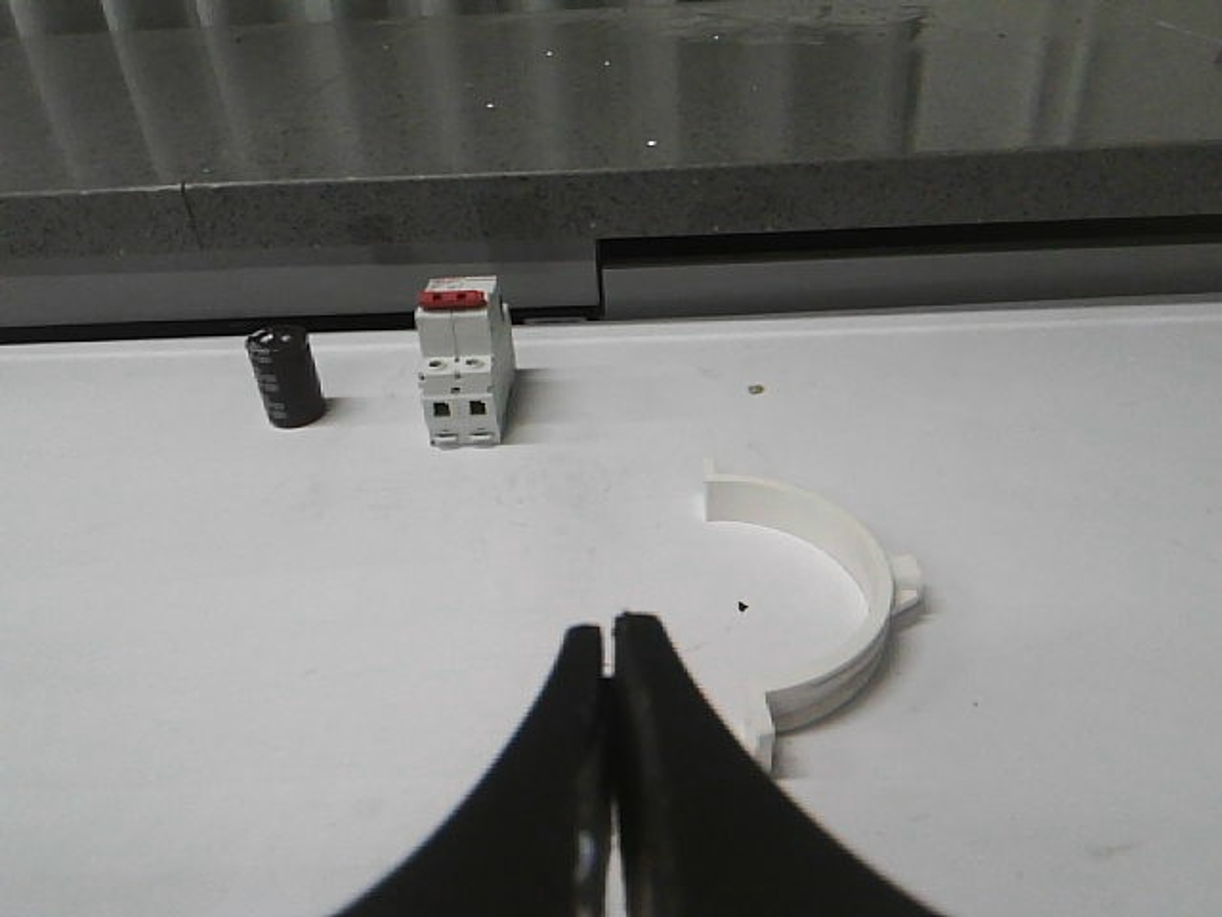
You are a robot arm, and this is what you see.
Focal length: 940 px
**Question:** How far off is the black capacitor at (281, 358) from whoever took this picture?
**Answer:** I'd say 46.8 cm.

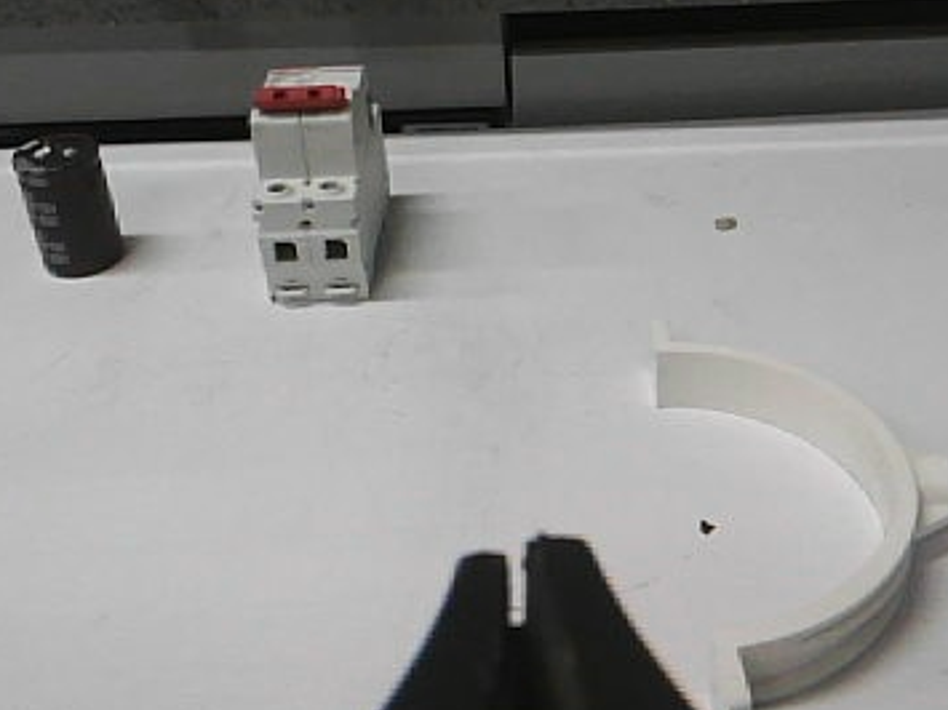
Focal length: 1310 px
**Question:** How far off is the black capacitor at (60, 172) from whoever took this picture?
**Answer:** I'd say 46.6 cm.

